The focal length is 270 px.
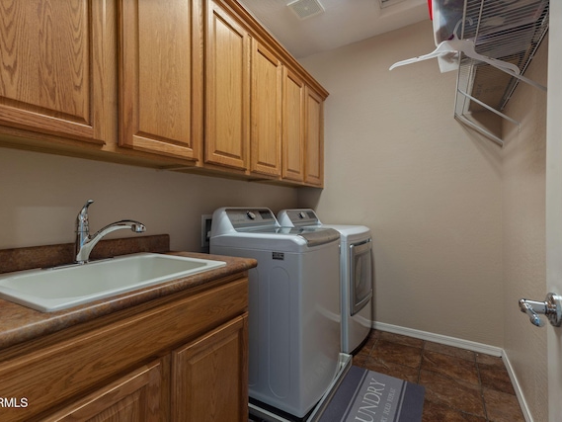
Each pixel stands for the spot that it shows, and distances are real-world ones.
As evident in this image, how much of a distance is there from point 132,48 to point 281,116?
113 centimetres

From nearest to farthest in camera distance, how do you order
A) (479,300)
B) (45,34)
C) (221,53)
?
(45,34) < (221,53) < (479,300)

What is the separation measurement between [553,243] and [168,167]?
1523mm

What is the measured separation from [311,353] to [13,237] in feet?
4.63

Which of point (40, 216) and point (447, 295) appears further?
point (447, 295)

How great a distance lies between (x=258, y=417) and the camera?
1444 millimetres

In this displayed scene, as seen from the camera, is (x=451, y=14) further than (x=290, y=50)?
No

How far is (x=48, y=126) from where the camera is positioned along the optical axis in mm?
833

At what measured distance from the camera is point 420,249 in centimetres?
237

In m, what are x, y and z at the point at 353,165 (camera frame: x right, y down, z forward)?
(0.69, -0.44, 2.63)

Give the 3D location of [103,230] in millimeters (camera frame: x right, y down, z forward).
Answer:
(-715, 79, 1074)

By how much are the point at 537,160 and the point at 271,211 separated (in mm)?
1653

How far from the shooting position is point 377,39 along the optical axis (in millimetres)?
2496

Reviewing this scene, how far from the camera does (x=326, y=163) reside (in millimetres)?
2774

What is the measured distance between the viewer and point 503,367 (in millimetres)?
1955

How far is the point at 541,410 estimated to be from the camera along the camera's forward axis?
1251 mm

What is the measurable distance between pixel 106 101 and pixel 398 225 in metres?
2.29

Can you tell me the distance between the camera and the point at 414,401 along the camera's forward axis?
1.58m

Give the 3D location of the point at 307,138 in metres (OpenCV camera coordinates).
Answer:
(0.23, -0.64, 2.43)

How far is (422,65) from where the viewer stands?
92.0 inches

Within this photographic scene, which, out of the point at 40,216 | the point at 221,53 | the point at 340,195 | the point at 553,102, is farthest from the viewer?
the point at 340,195

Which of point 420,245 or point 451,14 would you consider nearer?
point 451,14

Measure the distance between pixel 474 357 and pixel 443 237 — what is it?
90 cm
